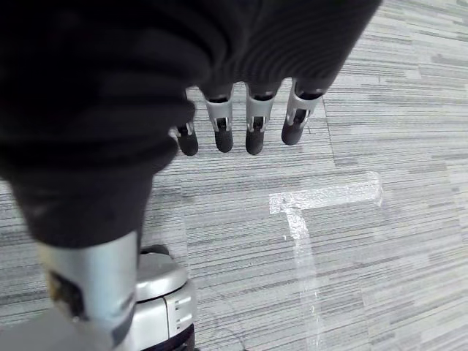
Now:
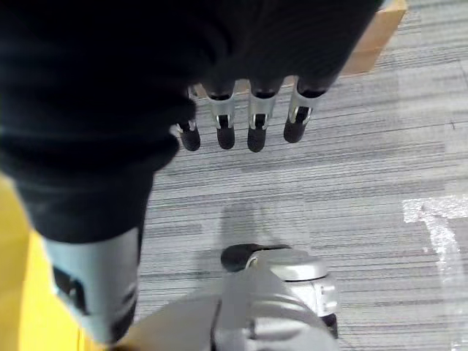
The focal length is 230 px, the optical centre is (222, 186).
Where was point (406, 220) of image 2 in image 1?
[271, 212]
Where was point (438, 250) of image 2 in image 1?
[294, 236]
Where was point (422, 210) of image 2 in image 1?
[283, 202]
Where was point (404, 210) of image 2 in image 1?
[270, 203]
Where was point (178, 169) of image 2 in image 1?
hidden
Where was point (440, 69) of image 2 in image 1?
hidden
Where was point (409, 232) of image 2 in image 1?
[273, 223]
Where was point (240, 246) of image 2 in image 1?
hidden
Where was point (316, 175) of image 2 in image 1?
[196, 168]
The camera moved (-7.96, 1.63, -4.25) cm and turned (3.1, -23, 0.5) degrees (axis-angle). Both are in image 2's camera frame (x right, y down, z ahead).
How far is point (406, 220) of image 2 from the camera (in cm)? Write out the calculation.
Same point in image 1: (271, 212)
Lens distortion: small
With the camera's turn undone = (271, 212) rotated by (-3.1, 23, -0.5) degrees = (385, 230)
Disparity in x = 385 - 406 = -21 px
Pixels from centre = 385 - 222 = 163 px
Depth = (focal length · move right - pixels from centre · move ahead) / disparity = (230 · (-7.96) - 163 · (-4.25)) / (-21) = (-1830.8 - (-692.75)) / (-21) = -1138.05 / (-21) = 54.2 cm
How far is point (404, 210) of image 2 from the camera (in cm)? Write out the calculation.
Same point in image 1: (270, 203)
Lens distortion: small
With the camera's turn undone = (270, 203) rotated by (-3.1, 23, -0.5) degrees = (383, 219)
Disparity in x = 383 - 404 = -21 px
Pixels from centre = 383 - 222 = 161 px
Depth = (focal length · move right - pixels from centre · move ahead) / disparity = (230 · (-7.96) - 161 · (-4.25)) / (-21) = (-1830.8 - (-684.25)) / (-21) = -1146.55 / (-21) = 54.6 cm
